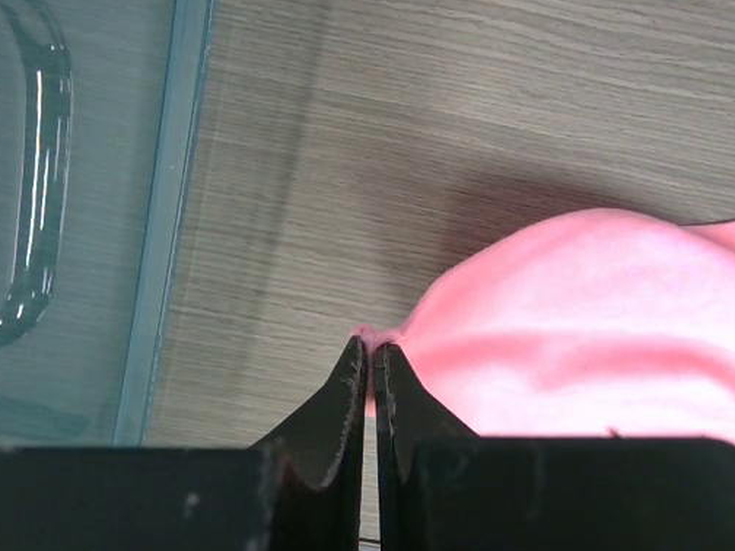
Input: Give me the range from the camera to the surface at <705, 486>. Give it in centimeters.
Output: 3.2 centimeters
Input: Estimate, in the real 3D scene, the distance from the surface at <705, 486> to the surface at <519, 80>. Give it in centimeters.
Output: 23.1 centimeters
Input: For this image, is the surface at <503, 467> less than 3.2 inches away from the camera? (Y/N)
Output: Y
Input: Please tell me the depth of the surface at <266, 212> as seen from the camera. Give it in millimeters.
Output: 261 millimeters
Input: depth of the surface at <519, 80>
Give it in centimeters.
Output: 23.8 centimeters
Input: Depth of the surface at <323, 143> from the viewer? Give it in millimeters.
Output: 250 millimeters
